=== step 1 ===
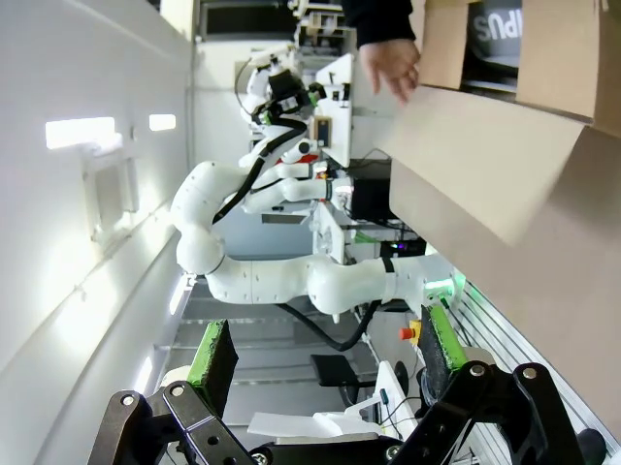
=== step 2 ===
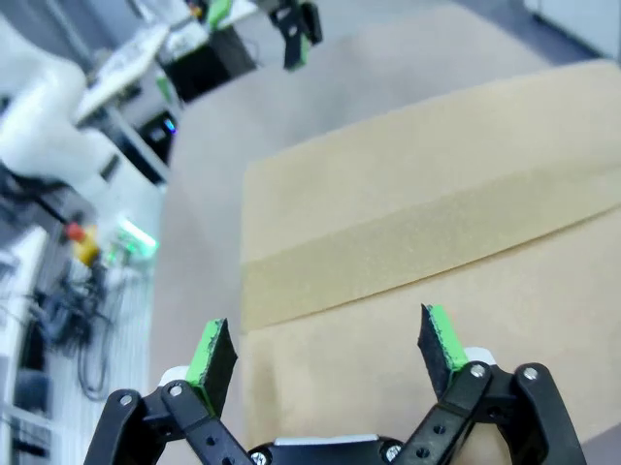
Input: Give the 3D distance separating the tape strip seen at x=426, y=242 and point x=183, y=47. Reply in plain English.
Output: It comes to 160 centimetres.
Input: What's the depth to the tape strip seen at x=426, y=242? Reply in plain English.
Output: Roughly 18 centimetres.
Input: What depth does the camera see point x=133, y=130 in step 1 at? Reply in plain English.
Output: It's roughly 345 centimetres from the lens.
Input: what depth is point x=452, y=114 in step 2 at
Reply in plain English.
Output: Depth: 23 centimetres.
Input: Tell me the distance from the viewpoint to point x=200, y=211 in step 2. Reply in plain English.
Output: Maybe 45 centimetres.
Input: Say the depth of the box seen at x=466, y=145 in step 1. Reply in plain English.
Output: Approximately 40 centimetres.
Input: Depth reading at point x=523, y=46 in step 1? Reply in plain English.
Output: Depth: 27 centimetres.
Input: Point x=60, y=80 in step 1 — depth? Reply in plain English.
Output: Maybe 204 centimetres.
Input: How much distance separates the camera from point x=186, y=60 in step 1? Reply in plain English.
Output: Depth: 491 centimetres.
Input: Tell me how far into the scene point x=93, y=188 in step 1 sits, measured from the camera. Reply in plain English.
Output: Approximately 273 centimetres.
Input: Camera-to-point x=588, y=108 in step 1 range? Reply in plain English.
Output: I'd estimate 21 centimetres.
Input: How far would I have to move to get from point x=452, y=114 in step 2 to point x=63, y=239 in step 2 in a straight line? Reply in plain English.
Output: 289 centimetres
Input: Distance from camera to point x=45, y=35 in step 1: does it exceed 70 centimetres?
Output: Yes
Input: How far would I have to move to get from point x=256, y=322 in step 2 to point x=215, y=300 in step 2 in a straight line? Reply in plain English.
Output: My estimate is 18 centimetres.
